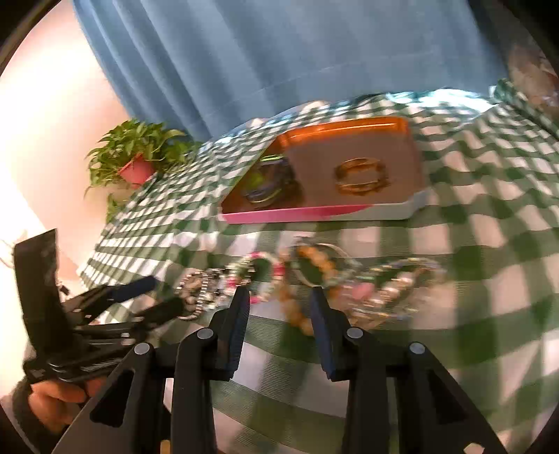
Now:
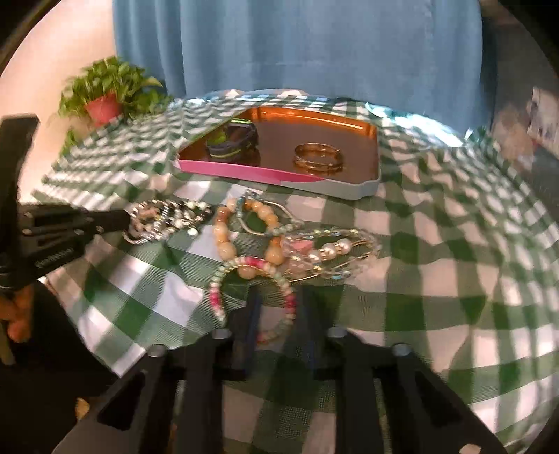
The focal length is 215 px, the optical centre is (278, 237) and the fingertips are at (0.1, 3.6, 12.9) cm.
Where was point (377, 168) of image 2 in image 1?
[421, 169]
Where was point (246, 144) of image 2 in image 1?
[283, 181]
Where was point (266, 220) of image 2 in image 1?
[321, 267]
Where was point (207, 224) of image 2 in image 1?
[263, 283]
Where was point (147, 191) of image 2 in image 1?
[199, 252]
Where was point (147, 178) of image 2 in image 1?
[196, 238]
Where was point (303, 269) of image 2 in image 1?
[369, 319]
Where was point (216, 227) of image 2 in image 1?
[274, 284]
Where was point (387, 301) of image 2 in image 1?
[458, 335]
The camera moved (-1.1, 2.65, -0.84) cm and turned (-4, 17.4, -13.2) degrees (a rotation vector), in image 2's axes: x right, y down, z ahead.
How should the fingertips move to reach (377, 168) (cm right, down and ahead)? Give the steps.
Same point in image 1: (421, 169)
Lens distortion: too large to triangulate
Estimated depth: about 21.0 cm
Right of the camera: about 10.9 cm
Down from the camera: about -7.6 cm
From the fingertips = (right, down, depth) - fingertips = (10.9, -7.6, 21.0) - (0.1, 3.6, 12.9) = (10.8, -11.2, 8.1) cm
Would closing now pinch that exact spot? no
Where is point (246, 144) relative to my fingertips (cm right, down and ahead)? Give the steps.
Same point in image 1: (283, 181)
Lens distortion: too large to triangulate
Estimated depth: about 24.8 cm
Right of the camera: about -4.0 cm
Down from the camera: about -11.6 cm
From the fingertips = (right, down, depth) - fingertips = (-4.0, -11.6, 24.8) - (0.1, 3.6, 12.9) = (-4.1, -15.2, 11.9) cm
Would closing now pinch that exact spot? no
